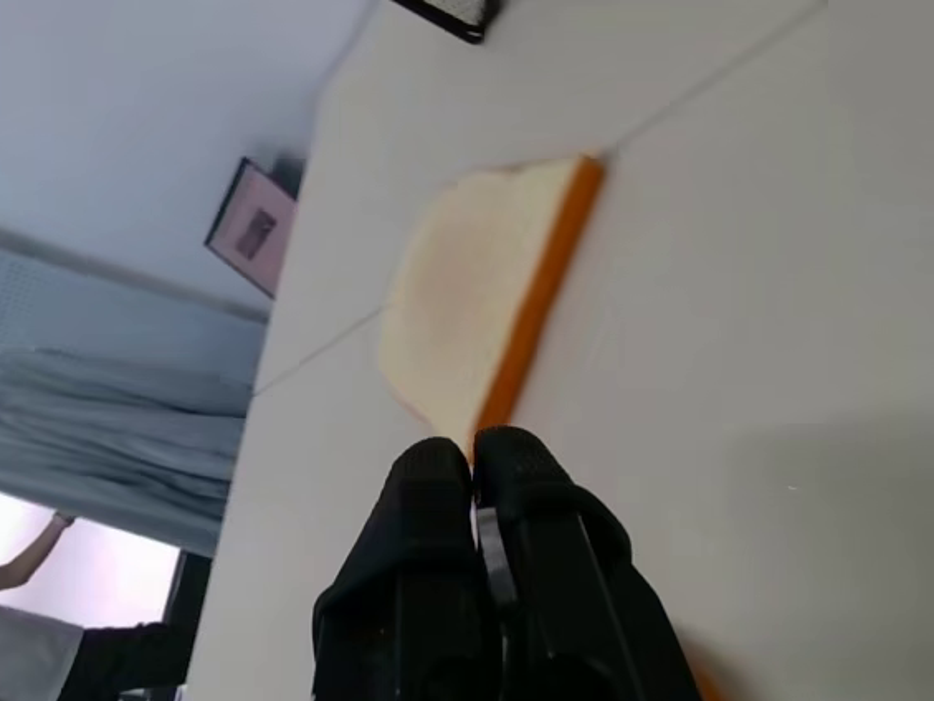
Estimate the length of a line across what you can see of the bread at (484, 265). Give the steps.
Actual size ≈ 10.2 cm
Edge pixels: (426, 417), (523, 166)
Size in pixels = sqrt((523 - 426)^2 + (417 - 166)^2) = 269 px
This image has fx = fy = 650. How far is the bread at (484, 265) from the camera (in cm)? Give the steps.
Depth = focal length * actual size / size in pixels = 650 * 10.2 / 269 = 24.6 cm
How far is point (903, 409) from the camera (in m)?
0.115
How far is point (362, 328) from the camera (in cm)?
40.4
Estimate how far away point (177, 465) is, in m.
1.235
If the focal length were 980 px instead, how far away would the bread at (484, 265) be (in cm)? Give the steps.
Depth = focal length * actual size / size in pixels = 980 * 10.2 / 269 = 37.2 cm
